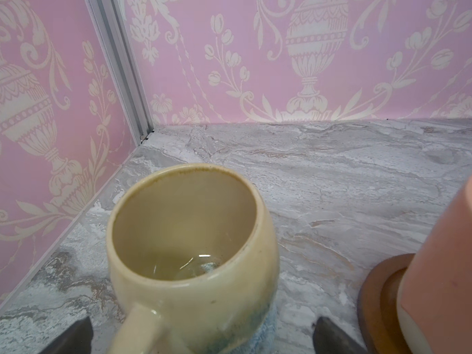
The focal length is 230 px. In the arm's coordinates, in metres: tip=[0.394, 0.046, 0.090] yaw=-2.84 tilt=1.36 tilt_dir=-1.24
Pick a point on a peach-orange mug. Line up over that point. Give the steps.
Peach-orange mug: at (463, 298)
Going straight down, the gripper lands at: (202, 341)
Gap right in the picture ~ 0.107 m
Gap up in the picture ~ 0.005 m
Picture right, in the arm's axes = (cos(yaw), sin(yaw)) = (cos(-2.84), sin(-2.84)) = (-0.955, -0.297)
Picture up, in the arm's axes = (-sin(yaw), cos(yaw)) = (0.297, -0.955)
Move = gap right * picture right + gap up * picture up = 0.107 * (-0.955, -0.297) + 0.005 * (0.297, -0.955) = (-0.101, -0.037) m
Target = tip + move = (0.394, 0.046) + (-0.101, -0.037) = (0.293, 0.009) m
Distance to move = sqrt((-0.101)**2 + (-0.037)**2) = 0.108 m
Lined up to begin with (within 0.02 m)? 0.108 >= 0.02, so no
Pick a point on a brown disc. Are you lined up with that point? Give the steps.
Brown disc: at (384, 339)
Going straight down, the gripper lands at: (202, 341)
Gap right in the picture ~ 0.107 m
Gap up in the picture ~ 0.016 m
Picture right, in the arm's axes = (cos(yaw), sin(yaw)) = (cos(-2.84), sin(-2.84)) = (-0.955, -0.297)
Picture up, in the arm's axes = (-sin(yaw), cos(yaw)) = (0.297, -0.955)
Move = gap right * picture right + gap up * picture up = 0.107 * (-0.955, -0.297) + 0.016 * (0.297, -0.955) = (-0.097, -0.047) m
Target = tip + move = (0.394, 0.046) + (-0.097, -0.047) = (0.297, -0.001) m
Distance to move = sqrt((-0.097)**2 + (-0.047)**2) = 0.108 m
Lined up (within 0.02 m)? 0.108 >= 0.02, so no
